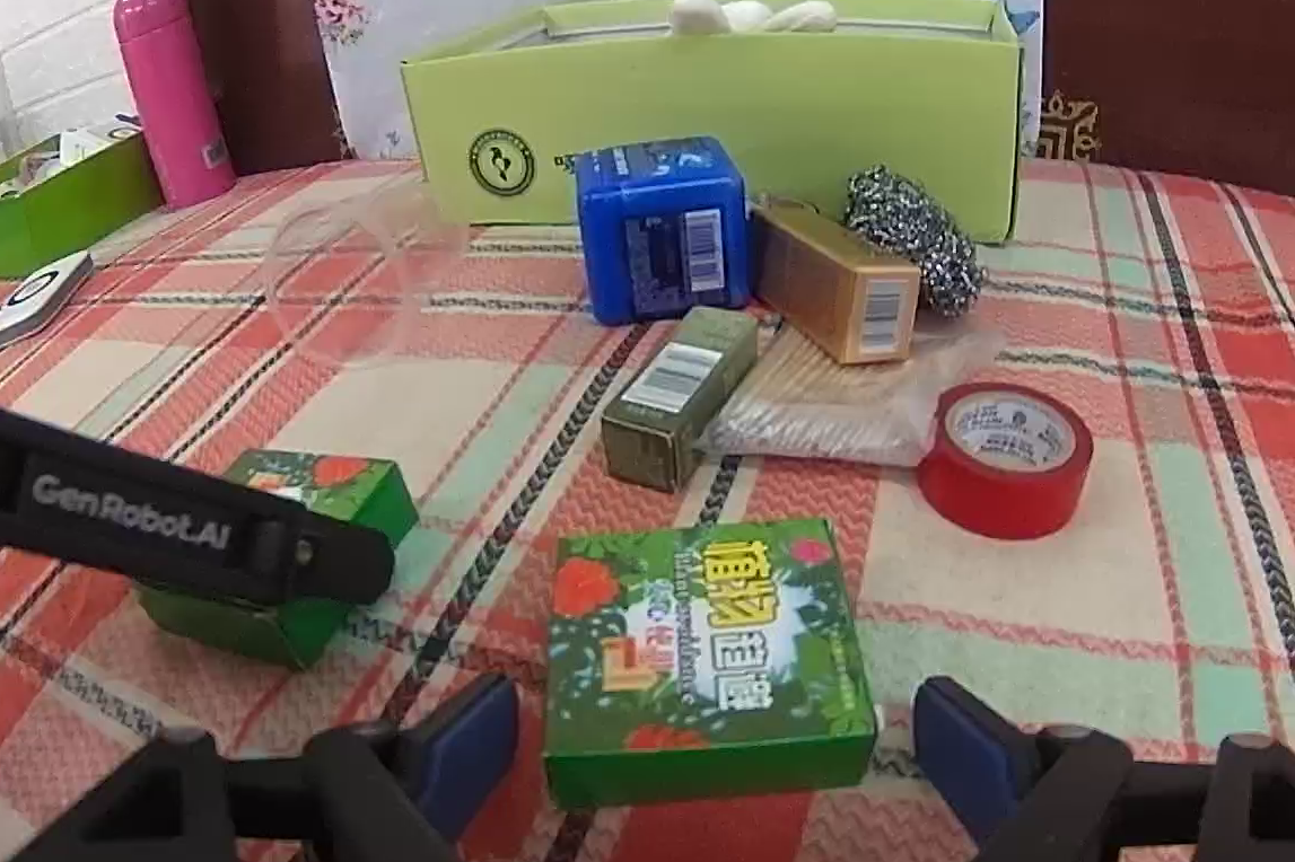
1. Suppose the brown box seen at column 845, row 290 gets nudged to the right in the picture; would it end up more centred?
no
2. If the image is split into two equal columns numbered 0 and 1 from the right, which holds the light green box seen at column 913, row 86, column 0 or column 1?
column 0
